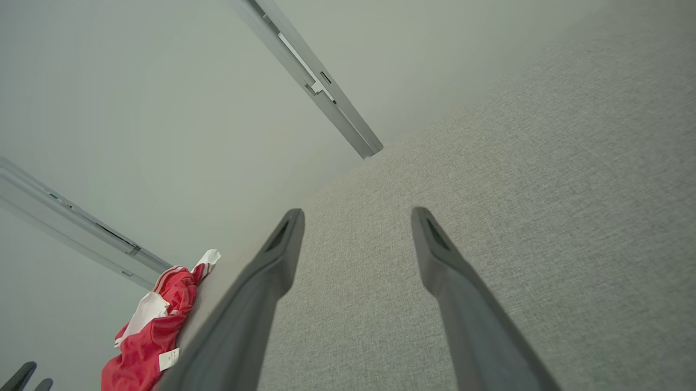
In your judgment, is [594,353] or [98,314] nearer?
[594,353]

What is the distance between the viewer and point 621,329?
132mm

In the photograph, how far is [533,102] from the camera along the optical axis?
0.287 meters

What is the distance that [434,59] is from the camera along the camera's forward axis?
643mm

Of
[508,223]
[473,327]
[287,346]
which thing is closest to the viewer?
[473,327]

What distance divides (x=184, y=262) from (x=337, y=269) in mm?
1128

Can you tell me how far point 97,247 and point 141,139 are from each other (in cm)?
54.5

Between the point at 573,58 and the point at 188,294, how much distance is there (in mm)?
717

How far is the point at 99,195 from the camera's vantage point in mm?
968

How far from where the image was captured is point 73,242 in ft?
3.158

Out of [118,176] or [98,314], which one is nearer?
[118,176]

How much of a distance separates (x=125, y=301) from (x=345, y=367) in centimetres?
128.1

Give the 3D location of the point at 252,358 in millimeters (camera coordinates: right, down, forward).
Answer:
(-22, 39, 62)

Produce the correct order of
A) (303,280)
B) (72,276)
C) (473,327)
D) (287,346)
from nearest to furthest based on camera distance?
(473,327)
(287,346)
(303,280)
(72,276)

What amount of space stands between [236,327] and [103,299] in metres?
1.444

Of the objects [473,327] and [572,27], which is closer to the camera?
[473,327]

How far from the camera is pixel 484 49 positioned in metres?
0.623

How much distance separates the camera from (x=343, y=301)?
0.265m

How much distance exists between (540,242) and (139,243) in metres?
1.383

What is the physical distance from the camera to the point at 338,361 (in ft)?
0.740

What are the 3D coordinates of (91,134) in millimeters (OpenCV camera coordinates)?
(-814, -193, 822)

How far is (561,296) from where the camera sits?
15.7 cm

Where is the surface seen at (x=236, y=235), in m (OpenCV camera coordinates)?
(-0.432, 0.162, 1.048)
